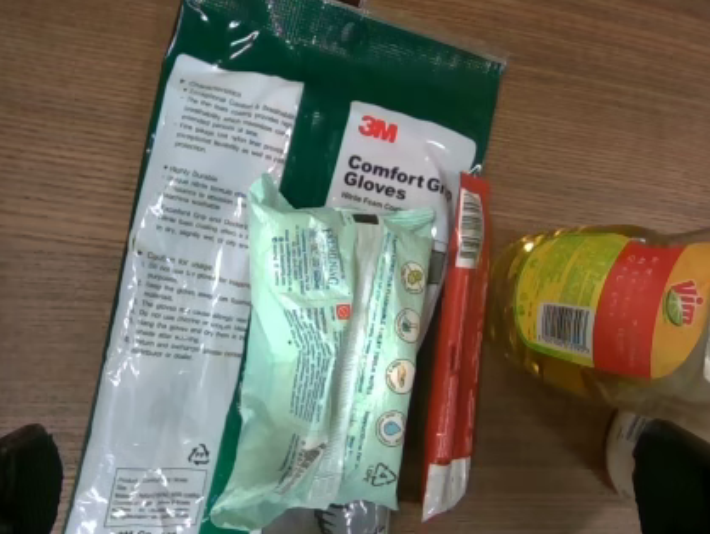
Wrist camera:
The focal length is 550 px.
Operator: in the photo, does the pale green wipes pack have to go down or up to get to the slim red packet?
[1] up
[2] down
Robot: 2
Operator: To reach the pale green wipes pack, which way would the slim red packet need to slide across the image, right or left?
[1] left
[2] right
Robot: 1
